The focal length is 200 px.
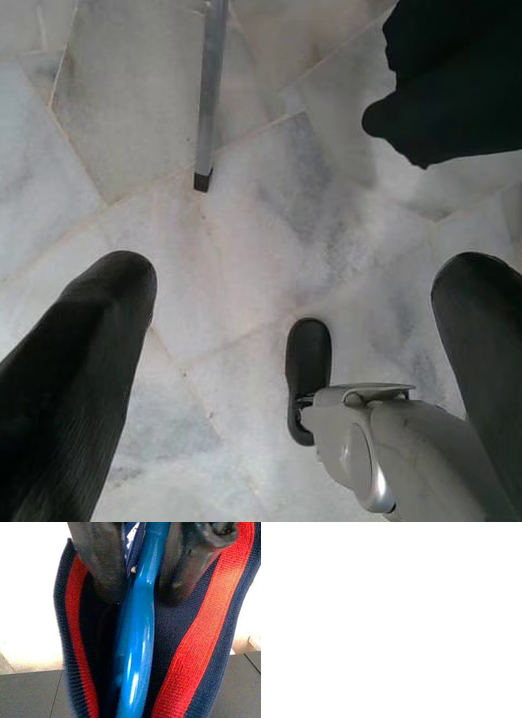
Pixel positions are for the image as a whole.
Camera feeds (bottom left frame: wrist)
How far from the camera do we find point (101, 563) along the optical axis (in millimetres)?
66

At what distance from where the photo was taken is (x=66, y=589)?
0.08m

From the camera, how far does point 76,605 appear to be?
0.276ft

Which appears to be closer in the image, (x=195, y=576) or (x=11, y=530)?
(x=195, y=576)

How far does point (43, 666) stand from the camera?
1.03 m

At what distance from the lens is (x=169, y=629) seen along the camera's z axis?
0.10 m

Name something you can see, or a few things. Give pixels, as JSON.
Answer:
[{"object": "blue hanger", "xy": [137, 641]}]

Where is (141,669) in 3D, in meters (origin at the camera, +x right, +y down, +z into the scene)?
(0.004, 0.017, 0.067)

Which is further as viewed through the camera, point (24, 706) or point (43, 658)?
point (43, 658)

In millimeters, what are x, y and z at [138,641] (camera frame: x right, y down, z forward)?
(3, 7, 68)

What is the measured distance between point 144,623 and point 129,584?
0.059 ft

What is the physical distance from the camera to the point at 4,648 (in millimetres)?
963

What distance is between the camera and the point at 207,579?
0.337ft

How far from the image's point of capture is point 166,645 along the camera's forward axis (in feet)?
0.31

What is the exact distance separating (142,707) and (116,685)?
0.01 metres

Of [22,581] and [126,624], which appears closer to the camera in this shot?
[126,624]

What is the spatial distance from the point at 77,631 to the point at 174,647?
0.04 metres

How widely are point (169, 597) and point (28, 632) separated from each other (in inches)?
38.35
